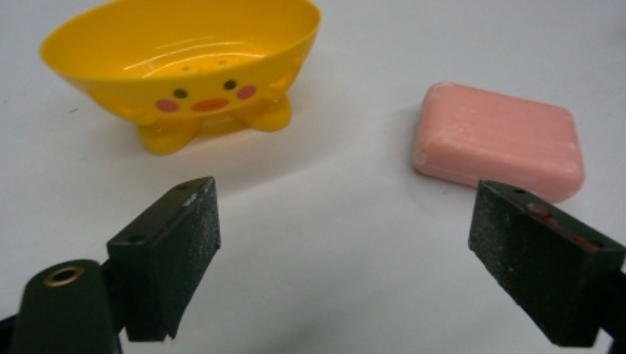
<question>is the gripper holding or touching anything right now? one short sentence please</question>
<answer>no, the gripper isn't holding anything.</answer>
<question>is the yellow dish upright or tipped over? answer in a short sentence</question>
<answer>it's standing upright.</answer>
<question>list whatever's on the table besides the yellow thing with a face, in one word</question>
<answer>soap</answer>
<question>Estimate the camera's range to the soap located at 498,139. I need it in inches.</question>
<answer>~6.0 inches</answer>
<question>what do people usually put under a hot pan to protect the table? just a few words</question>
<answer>a trivet or heat mat</answer>
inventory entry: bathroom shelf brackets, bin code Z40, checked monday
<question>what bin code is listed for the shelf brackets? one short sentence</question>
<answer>the bin code is Z40.</answer>
<question>Compared to point 591,300, how much farther from the lens is point 610,56? I need it in inches.</question>
<answer>~7.2 inches</answer>
